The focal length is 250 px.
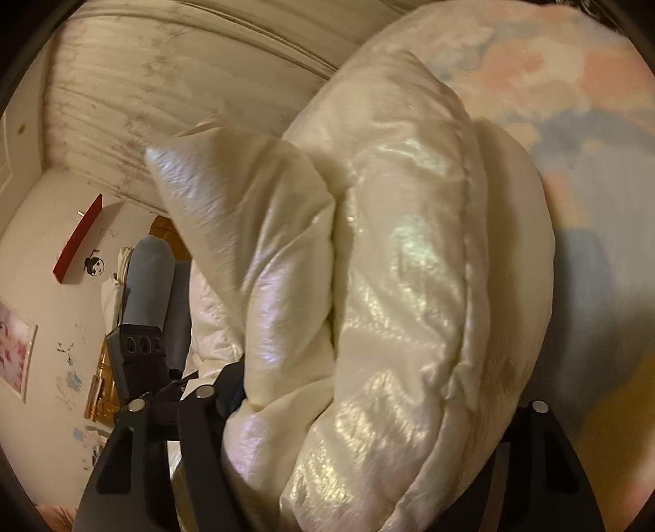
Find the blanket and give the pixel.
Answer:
[581, 123]

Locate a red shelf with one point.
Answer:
(78, 242)

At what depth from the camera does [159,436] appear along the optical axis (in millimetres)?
64
